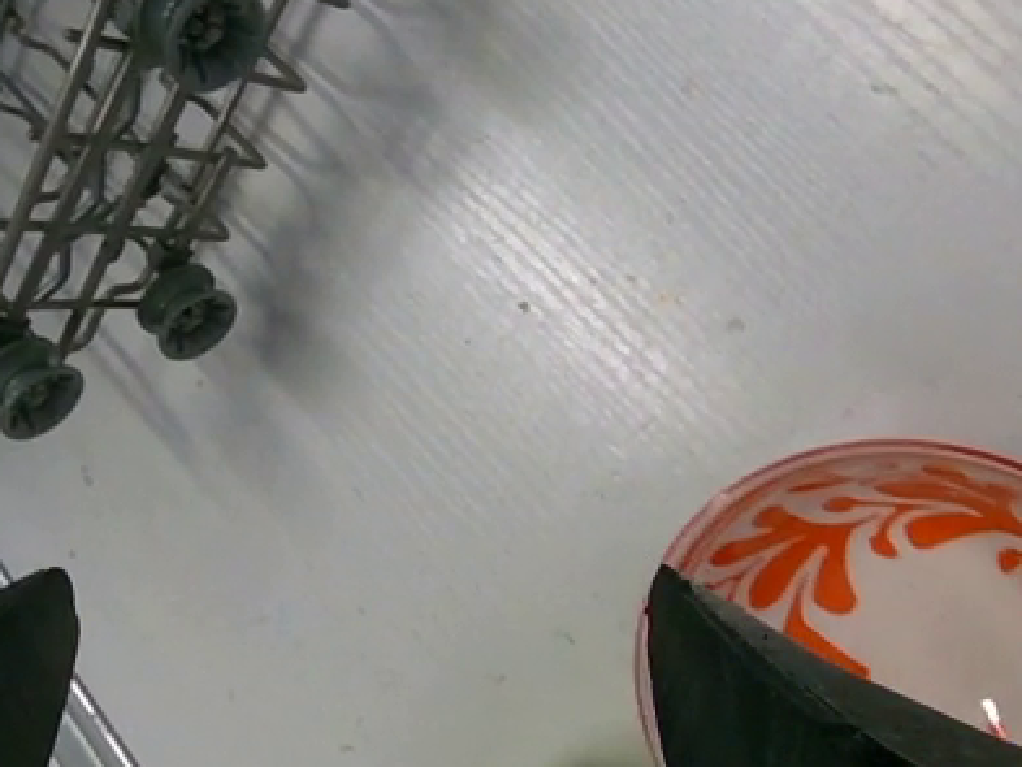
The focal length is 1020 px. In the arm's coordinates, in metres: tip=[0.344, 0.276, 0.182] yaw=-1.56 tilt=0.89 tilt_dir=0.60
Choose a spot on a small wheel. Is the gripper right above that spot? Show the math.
Small wheel: at (201, 22)
Spot straight below the gripper: (722, 450)
Offset right in the image ≈ -0.104 m
Offset up in the image ≈ 0.110 m
Image right, in the arm's axes = (cos(yaw), sin(yaw)) = (cos(-1.56), sin(-1.56)) = (0.011, -1.000)
Image up, in the arm's axes = (-sin(yaw), cos(yaw)) = (1.000, 0.011)
Move = offset right · image right + offset up · image up = -0.104 · (0.011, -1.000) + 0.110 · (1.000, 0.011) = (0.109, 0.105) m
Target = tip + move = (0.344, 0.276) + (0.109, 0.105) = (0.453, 0.381) m
Length of the move = √(0.109² + 0.105²) = 0.151 m
Lined up (within 0.02 m)? 0.151 ≥ 0.02, so no
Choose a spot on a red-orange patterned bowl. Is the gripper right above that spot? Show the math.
Red-orange patterned bowl: at (953, 573)
Spot straight below the gripper: (722, 450)
Offset right in the image ≈ 0.061 m
Offset up in the image ≈ -0.023 m
Image right, in the arm's axes = (cos(yaw), sin(yaw)) = (cos(-1.56), sin(-1.56)) = (0.011, -1.000)
Image up, in the arm's axes = (-sin(yaw), cos(yaw)) = (1.000, 0.011)
Move = offset right · image right + offset up · image up = 0.061 · (0.011, -1.000) + (-0.023) · (1.000, 0.011) = (-0.022, -0.061) m
Target = tip + move = (0.344, 0.276) + (-0.022, -0.061) = (0.322, 0.215) m
Length of the move = √((-0.022)² + (-0.061)²) = 0.065 m
Lined up (within 0.02 m)? 0.065 ≥ 0.02, so no
